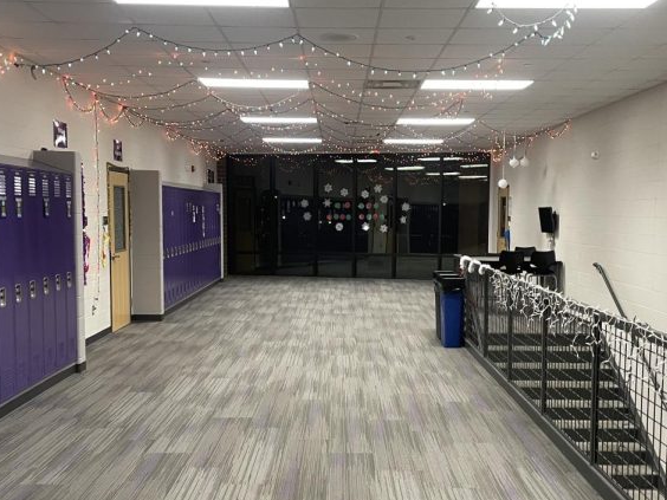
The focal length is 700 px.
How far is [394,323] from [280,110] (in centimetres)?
338

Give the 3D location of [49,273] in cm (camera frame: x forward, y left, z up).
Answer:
(632, 254, -22)

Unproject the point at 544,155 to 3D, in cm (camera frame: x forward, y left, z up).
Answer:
(1206, -363, 162)

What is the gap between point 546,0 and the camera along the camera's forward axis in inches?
184

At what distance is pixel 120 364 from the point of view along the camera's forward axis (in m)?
7.33

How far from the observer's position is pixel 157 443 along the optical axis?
4.79 meters

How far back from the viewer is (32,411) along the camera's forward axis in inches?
219

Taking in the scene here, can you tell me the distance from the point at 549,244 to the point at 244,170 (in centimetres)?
816

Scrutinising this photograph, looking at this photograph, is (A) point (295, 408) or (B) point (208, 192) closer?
(A) point (295, 408)

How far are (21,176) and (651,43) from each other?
207 inches

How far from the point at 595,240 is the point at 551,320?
16.0 ft

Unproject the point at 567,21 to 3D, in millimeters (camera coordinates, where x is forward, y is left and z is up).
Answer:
(5129, -1696, 1651)

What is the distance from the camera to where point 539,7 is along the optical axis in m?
4.81

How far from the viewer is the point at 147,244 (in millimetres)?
10229

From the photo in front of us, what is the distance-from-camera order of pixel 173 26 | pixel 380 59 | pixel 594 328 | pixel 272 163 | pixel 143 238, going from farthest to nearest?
pixel 272 163 > pixel 143 238 > pixel 380 59 > pixel 173 26 > pixel 594 328

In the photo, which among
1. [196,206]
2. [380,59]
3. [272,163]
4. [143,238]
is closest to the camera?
[380,59]

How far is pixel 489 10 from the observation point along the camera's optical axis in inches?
192

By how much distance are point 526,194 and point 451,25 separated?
8.48 m

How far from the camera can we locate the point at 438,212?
17030 millimetres

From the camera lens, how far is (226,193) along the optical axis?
55.8 ft

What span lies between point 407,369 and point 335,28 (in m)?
3.46

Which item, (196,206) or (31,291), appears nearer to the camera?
(31,291)
